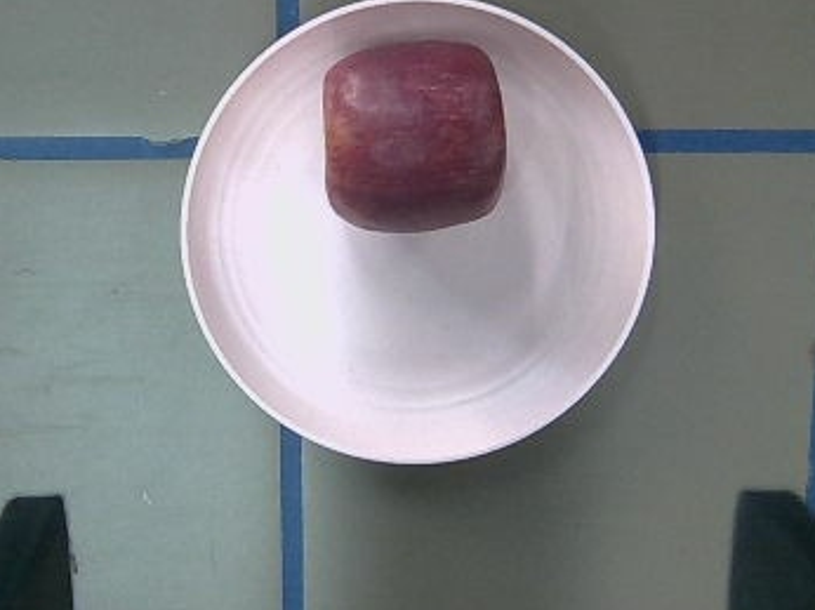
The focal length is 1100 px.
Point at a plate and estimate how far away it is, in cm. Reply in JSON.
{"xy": [418, 356], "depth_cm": 48.7}
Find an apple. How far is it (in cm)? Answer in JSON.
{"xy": [415, 133], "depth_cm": 39.7}
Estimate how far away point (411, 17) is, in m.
0.448
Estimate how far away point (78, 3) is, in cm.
47.1
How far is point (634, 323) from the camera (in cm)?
49.0
